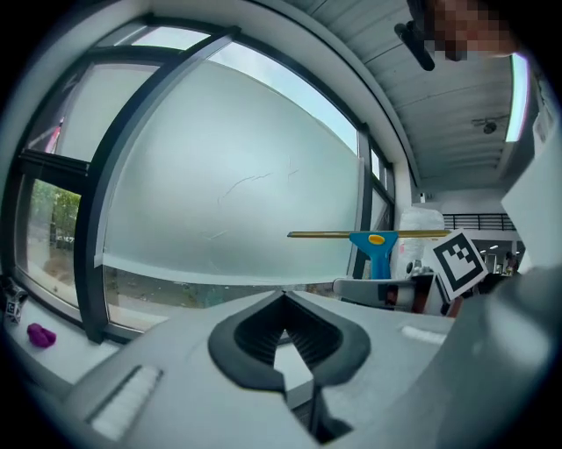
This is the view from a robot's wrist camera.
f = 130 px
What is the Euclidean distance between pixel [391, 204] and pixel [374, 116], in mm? Straight line: 1213 millimetres.
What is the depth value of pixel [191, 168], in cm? It's roughly 48 centimetres from the lens.
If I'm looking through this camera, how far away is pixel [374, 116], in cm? About 110 centimetres from the camera.
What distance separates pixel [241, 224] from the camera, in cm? About 60 centimetres.
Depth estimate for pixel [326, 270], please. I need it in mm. I'd say 935 millimetres.
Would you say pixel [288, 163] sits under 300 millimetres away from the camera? No.
